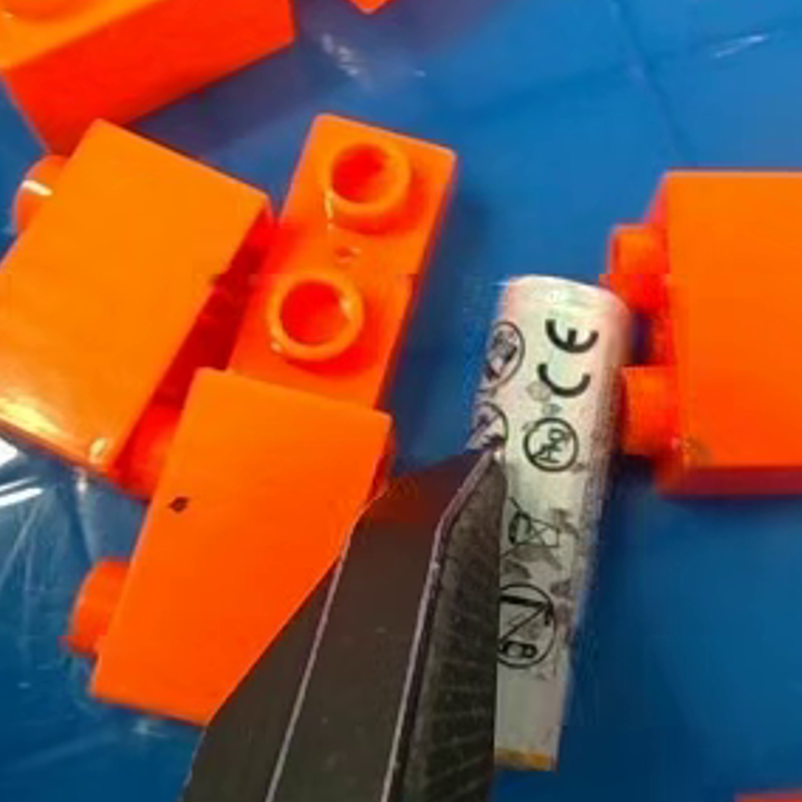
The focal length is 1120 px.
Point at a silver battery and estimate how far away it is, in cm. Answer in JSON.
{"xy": [540, 509], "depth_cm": 10.9}
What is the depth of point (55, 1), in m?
0.108
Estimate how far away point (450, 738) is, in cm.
7.2
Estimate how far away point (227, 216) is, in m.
0.108
